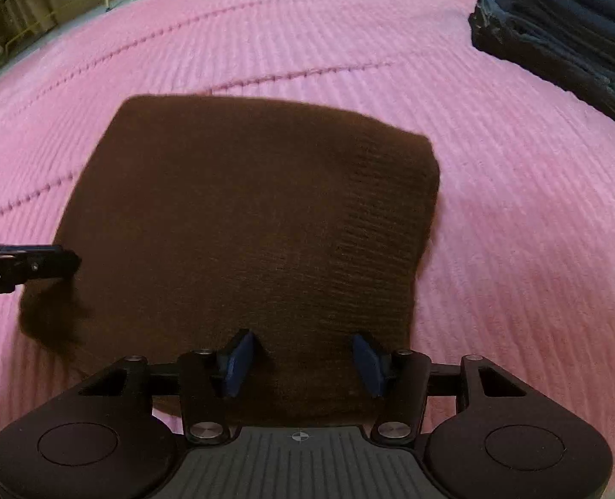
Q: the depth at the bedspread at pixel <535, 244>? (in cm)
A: 20.0 centimetres.
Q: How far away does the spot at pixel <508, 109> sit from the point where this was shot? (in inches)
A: 11.4 inches.
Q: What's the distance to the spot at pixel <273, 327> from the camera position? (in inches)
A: 6.4 inches.
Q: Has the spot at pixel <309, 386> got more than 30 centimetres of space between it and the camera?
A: No.
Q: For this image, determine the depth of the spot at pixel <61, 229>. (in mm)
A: 200 millimetres.
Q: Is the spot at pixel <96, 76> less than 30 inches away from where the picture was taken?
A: Yes.
